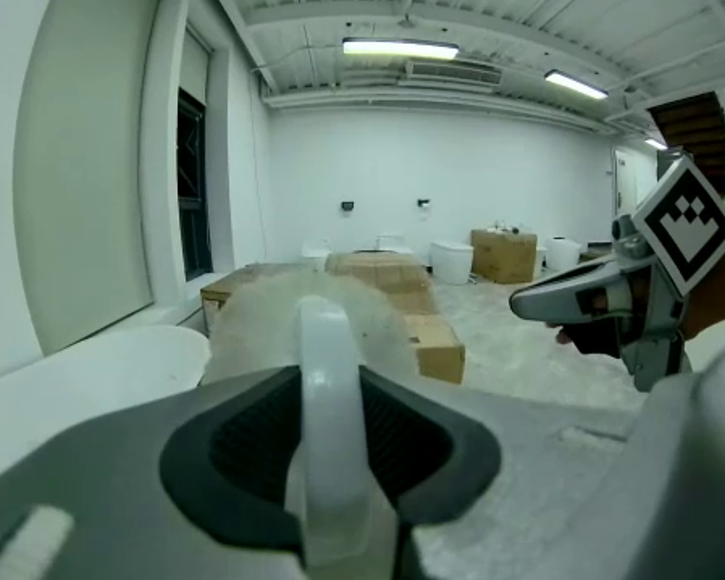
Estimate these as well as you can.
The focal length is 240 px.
Of the spot at pixel (105, 239) and the spot at pixel (207, 126), which has the smaller depth? -> The spot at pixel (105, 239)
Am I right that the spot at pixel (507, 228) is closer to the camera than the spot at pixel (280, 65), or not? (yes/no) -> No
which one closer to camera, the spot at pixel (377, 63) or the spot at pixel (173, 194)? -> The spot at pixel (173, 194)
How much distance lies between the spot at pixel (173, 194) and the spot at pixel (377, 63), point to point in m? -> 2.77 metres
